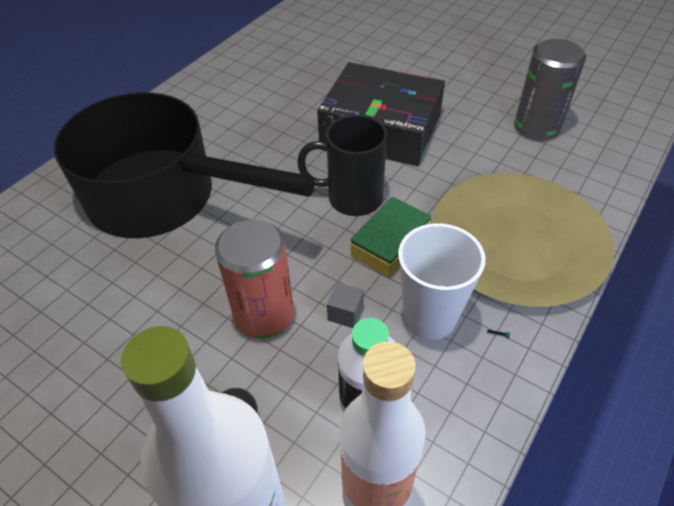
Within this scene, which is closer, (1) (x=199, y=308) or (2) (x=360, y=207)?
(1) (x=199, y=308)

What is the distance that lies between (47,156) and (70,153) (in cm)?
167.9

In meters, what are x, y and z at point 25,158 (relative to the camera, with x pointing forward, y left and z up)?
(2.186, 1.174, 0.358)

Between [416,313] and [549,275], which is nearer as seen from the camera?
[416,313]

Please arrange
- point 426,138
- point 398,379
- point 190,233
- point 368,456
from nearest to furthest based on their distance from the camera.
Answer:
point 398,379, point 368,456, point 190,233, point 426,138

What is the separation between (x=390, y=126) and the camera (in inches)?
29.64

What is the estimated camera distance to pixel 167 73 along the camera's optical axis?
2534 mm

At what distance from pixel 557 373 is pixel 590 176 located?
1.021 feet

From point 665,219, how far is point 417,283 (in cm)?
173.4

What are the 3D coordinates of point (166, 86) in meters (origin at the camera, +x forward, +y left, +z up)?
(0.919, 0.270, 0.264)

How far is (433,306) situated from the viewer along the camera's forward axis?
0.550m

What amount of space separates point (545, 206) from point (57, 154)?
59.1 cm

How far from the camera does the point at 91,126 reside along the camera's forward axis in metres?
0.743

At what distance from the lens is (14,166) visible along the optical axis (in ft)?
7.072

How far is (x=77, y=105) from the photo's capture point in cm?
239.5

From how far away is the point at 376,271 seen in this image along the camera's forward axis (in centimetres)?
66.9

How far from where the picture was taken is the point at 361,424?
1.228ft

